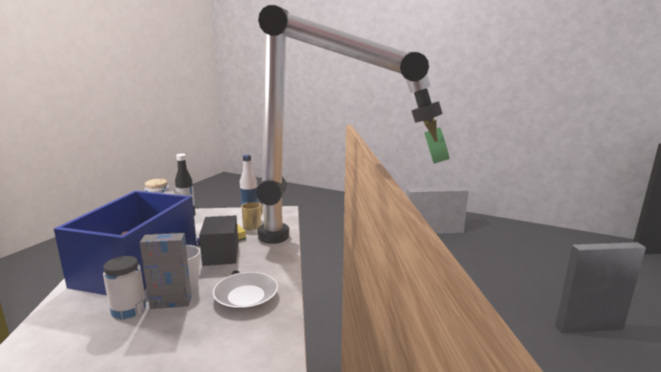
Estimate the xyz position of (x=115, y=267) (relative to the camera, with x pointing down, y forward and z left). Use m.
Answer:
(0.183, 0.942, 0.482)

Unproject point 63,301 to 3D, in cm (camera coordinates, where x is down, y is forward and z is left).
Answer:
(28.5, 103.9, 65.9)

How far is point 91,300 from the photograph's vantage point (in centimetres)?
104.5

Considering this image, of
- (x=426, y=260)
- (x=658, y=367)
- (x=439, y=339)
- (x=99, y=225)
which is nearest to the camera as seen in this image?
(x=439, y=339)

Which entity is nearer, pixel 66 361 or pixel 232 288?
pixel 66 361

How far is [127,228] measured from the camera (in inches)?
50.53

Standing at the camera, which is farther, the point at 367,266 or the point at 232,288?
the point at 367,266

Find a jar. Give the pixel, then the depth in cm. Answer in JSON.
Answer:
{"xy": [124, 287], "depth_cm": 94.3}

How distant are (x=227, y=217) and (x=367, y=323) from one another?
1.730 feet

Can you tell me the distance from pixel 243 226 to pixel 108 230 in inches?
16.48

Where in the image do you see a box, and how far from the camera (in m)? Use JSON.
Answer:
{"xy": [166, 270], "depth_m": 0.985}

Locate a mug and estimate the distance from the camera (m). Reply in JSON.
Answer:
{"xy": [251, 215], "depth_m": 1.430}

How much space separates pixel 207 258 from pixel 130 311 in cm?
27.3

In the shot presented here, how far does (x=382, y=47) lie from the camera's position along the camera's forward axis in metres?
1.17

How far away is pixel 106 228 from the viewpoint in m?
1.20

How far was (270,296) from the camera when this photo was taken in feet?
3.38

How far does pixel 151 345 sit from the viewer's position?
0.89 metres

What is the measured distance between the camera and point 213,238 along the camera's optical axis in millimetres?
1187

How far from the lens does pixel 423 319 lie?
0.68m

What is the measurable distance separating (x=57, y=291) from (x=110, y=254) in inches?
8.16

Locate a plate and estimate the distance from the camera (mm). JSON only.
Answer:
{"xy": [245, 289], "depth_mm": 1088}
